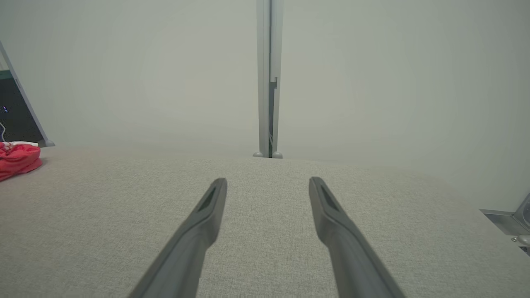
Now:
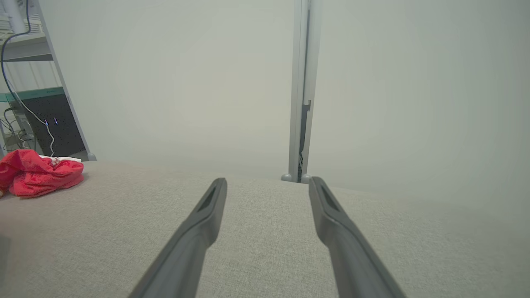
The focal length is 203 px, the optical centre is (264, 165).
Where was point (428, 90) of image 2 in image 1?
[385, 65]
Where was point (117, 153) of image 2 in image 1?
[78, 139]
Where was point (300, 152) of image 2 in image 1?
[270, 129]
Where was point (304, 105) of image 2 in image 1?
[270, 82]
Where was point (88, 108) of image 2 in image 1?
[41, 91]
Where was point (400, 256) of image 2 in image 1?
[350, 210]
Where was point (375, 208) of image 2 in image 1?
[333, 174]
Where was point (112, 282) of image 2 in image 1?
[80, 252]
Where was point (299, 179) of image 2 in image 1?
[270, 155]
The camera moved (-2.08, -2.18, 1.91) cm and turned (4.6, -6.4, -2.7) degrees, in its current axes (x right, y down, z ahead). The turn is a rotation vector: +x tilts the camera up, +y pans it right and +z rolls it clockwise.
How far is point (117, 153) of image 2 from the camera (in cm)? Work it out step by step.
Same point in image 1: (78, 139)
Lens distortion: too large to triangulate
Estimated depth ≈ 93.2 cm
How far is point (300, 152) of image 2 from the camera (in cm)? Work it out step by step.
Same point in image 1: (270, 129)
Lens distortion: small
With the camera's turn undone = (270, 129) rotated by (-4.6, 6.4, 2.7) degrees = (294, 146)
Parallax in x = 294 − 300 = -6 px, too small to triangulate
Estimated depth ≈ 72.8 cm
